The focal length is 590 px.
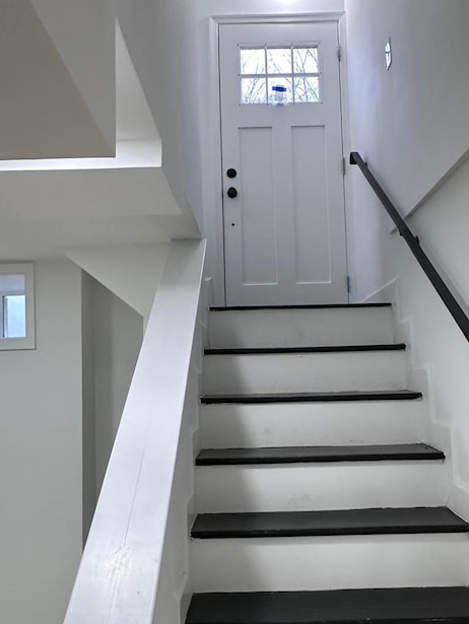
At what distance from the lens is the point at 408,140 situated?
2550 mm

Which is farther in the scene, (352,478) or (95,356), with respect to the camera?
(95,356)

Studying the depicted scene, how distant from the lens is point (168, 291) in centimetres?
247

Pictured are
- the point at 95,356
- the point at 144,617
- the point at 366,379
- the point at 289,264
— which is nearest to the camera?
the point at 144,617

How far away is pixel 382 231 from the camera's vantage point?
3.22 m

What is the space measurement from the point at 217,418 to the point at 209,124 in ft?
8.29

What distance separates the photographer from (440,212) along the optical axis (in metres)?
2.20

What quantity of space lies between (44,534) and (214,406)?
1.48 m

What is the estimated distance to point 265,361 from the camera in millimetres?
2658

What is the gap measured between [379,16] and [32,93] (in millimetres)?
2720

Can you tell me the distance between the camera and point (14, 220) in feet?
8.11

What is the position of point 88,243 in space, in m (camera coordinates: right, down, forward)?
(-0.71, -0.33, 2.95)

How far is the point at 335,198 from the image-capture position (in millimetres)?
4159

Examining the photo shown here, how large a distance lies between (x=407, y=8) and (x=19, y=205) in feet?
5.92

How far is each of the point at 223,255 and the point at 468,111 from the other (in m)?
2.48

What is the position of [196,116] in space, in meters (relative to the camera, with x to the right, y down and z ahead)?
(-0.19, -0.99, 3.07)

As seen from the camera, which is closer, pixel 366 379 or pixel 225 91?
pixel 366 379

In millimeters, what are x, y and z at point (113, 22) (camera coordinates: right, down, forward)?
(-235, -563, 1194)

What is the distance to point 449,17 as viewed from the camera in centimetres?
202

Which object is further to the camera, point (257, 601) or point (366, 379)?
point (366, 379)

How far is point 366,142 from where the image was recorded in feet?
11.5

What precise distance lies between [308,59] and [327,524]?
3445 millimetres

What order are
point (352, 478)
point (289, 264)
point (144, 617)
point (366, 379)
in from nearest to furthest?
point (144, 617)
point (352, 478)
point (366, 379)
point (289, 264)
